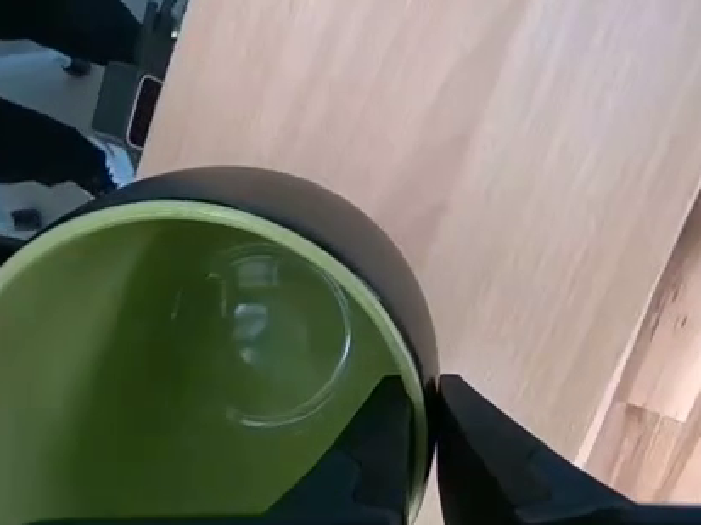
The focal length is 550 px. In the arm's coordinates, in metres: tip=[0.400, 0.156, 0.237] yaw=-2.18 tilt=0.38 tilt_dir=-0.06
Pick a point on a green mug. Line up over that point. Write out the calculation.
Green mug: pixel (170, 340)
Where the gripper would land: (455, 348)
Error right in the picture ≈ -0.073 m
Error up in the picture ≈ 0.007 m
Picture right, in the arm's axes = (cos(yaw), sin(yaw)) = (cos(-2.18), sin(-2.18)) = (-0.572, -0.820)
Picture up, in the arm's axes = (-sin(yaw), cos(yaw)) = (0.820, -0.572)
Move = error right × picture right + error up × picture up = -0.073 × (-0.572, -0.820) + 0.007 × (0.820, -0.572) = (0.047, 0.056) m
New position = tip + move = (0.400, 0.156) + (0.047, 0.056) = (0.447, 0.212) m
Length of the move = √(0.047² + 0.056²) = 0.073 m
Lined up before the move (within 0.02 m)? 0.073 ≥ 0.02, so no
